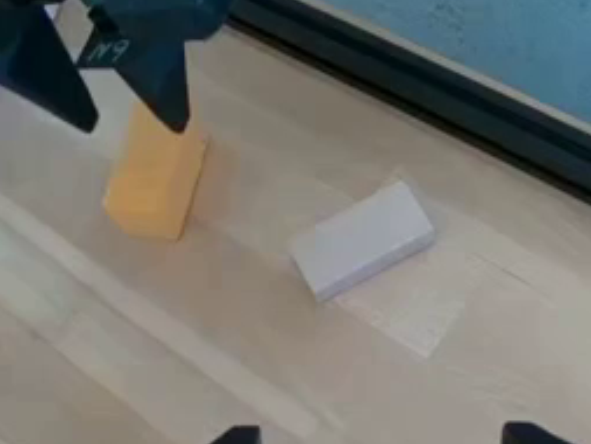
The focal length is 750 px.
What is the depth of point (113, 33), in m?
0.256
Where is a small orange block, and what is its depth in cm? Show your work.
Position in the image: (157, 171)
Endpoints: (117, 164), (195, 187)
Size in pixels = sqrt((195 - 117)^2 + (187 - 164)^2) = 81 px
Physical size: about 3.9 cm
Distance = focal length * physical size / size in pixels = 750 * 3.9 / 81 = 36.1 cm
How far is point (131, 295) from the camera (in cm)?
36.7
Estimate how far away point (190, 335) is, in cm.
35.3
